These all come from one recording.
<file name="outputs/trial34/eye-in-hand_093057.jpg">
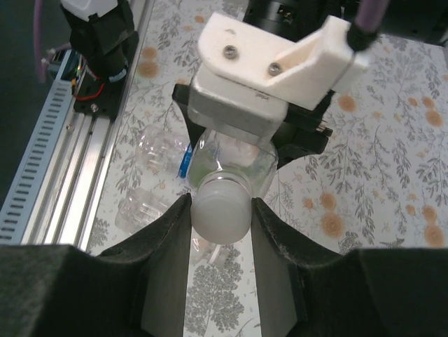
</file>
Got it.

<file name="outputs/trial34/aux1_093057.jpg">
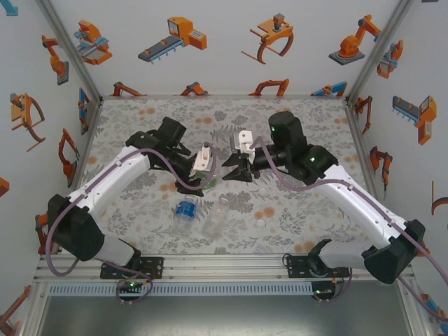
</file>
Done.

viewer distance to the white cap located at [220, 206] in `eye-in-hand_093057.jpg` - 0.137 metres
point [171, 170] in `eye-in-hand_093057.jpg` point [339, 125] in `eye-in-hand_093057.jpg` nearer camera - point [171, 170] in `eye-in-hand_093057.jpg`
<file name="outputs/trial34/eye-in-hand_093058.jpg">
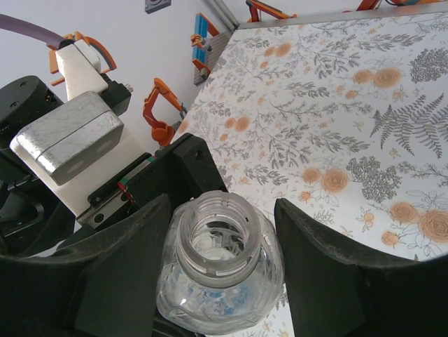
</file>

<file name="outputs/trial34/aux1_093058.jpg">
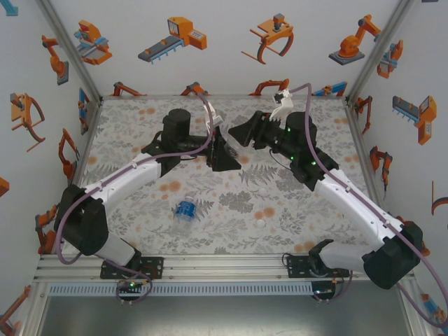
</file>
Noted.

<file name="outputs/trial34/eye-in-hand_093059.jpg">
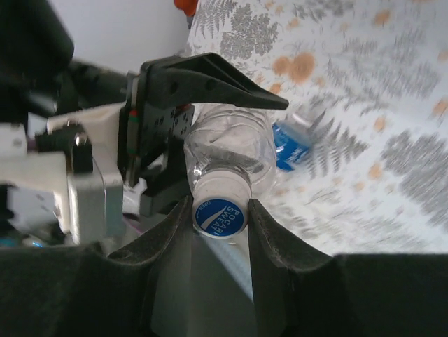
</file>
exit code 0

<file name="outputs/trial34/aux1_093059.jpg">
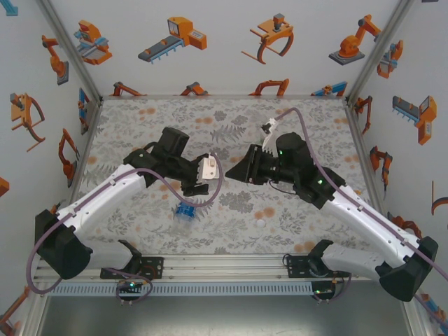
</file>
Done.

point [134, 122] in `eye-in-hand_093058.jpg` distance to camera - 0.775 metres
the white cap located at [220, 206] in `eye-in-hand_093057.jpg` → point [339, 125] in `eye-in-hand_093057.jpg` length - 0.479 metres
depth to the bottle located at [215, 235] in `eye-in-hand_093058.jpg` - 0.131 metres
